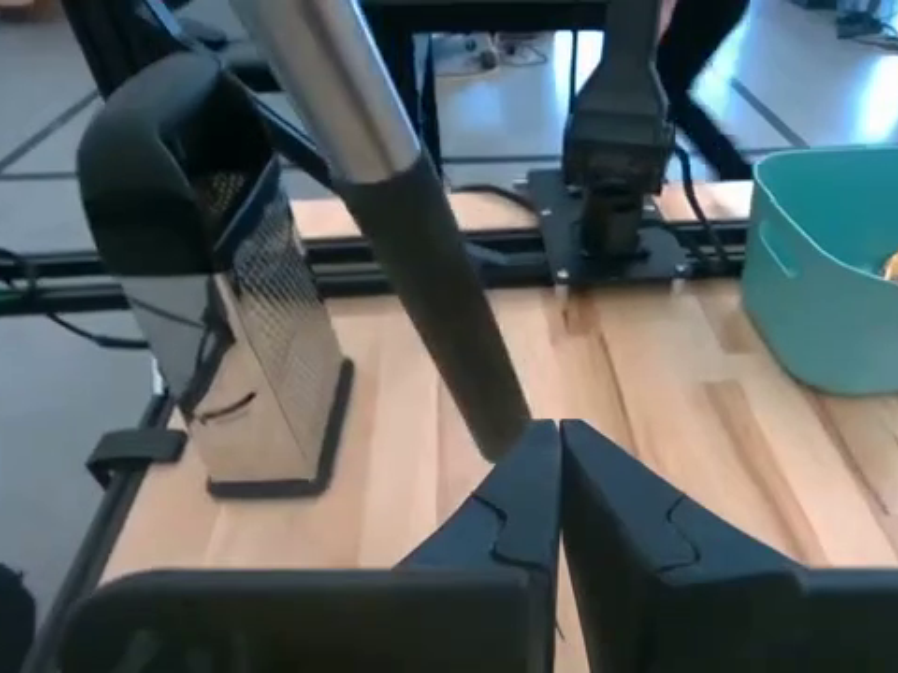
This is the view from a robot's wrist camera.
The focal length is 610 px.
measured fingertip distance to the black handle at column 152, row 165 (centimetres) = 23.1
